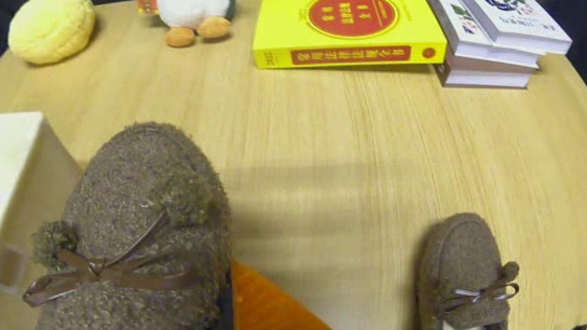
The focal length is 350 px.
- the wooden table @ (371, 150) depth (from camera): 39.4 cm
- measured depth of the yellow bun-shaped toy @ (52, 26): 42.6 cm
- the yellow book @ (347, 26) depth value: 44.4 cm
